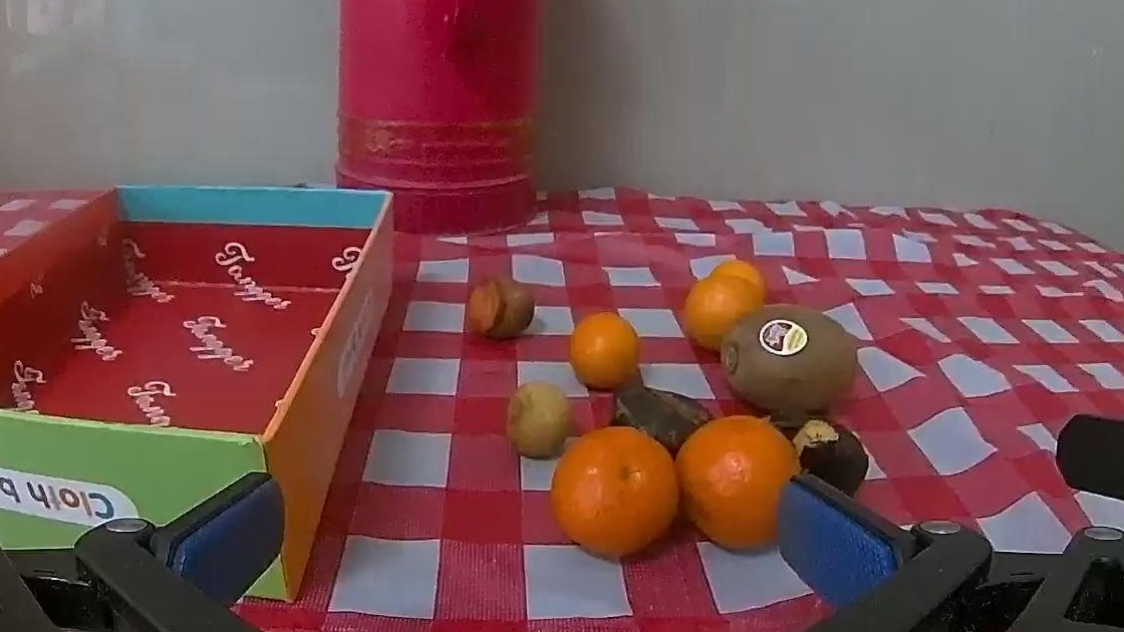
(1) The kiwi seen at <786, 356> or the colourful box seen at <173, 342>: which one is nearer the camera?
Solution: That would be the kiwi.
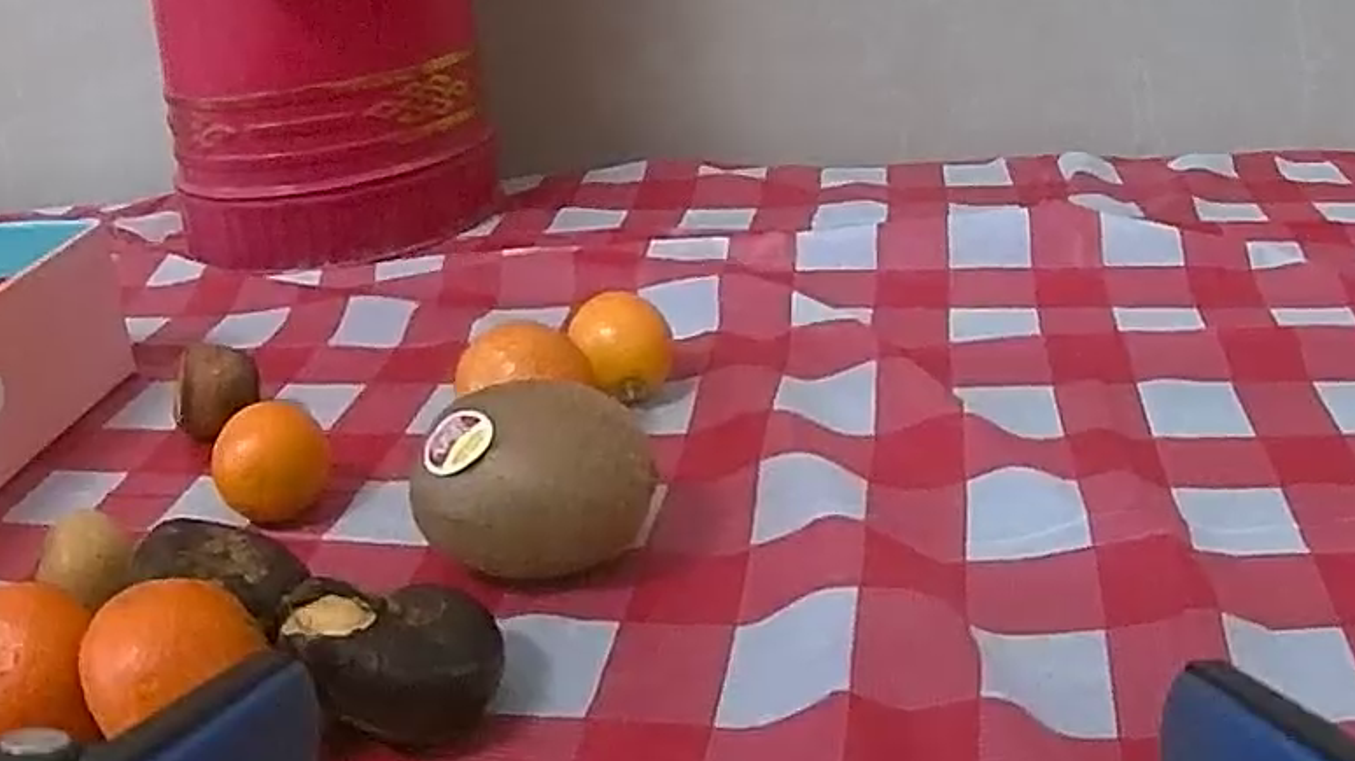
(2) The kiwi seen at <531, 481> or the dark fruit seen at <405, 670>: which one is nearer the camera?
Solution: That would be the dark fruit.
